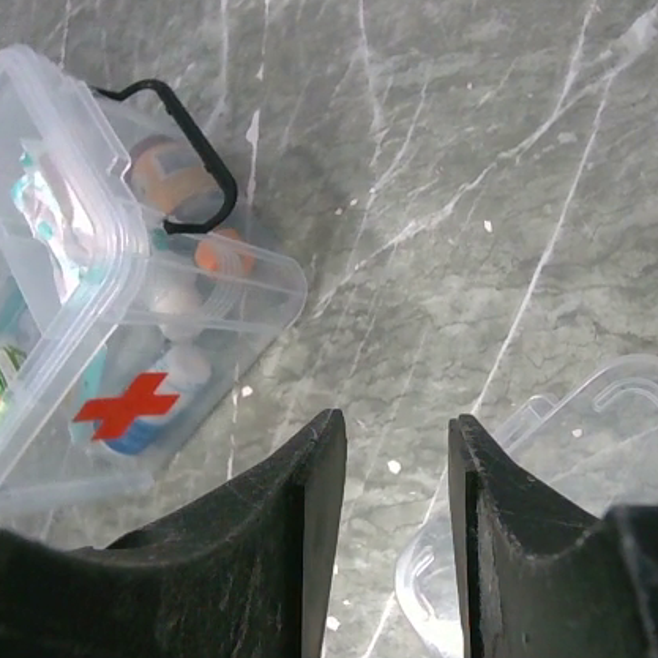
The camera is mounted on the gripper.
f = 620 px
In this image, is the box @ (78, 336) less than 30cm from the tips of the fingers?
Yes
